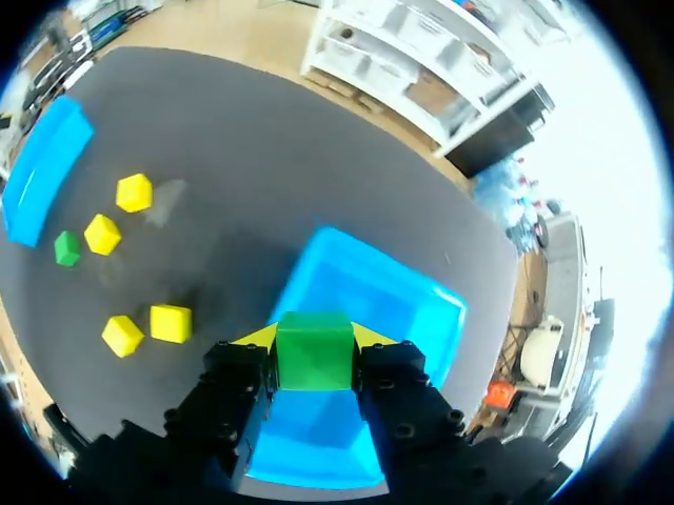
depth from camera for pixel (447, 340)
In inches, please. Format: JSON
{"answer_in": 7.0}
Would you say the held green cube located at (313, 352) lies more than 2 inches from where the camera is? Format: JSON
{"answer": true}
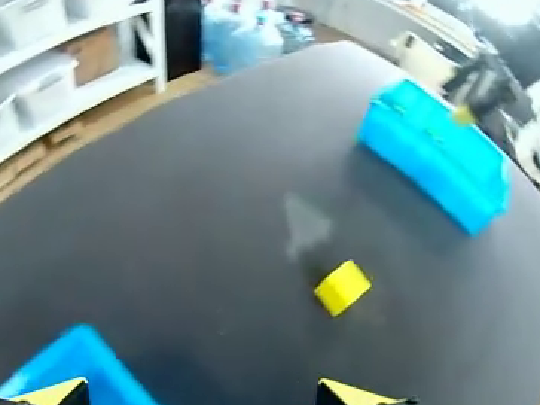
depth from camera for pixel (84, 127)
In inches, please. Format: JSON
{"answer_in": 54.2}
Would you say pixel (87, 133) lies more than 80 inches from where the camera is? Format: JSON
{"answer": false}
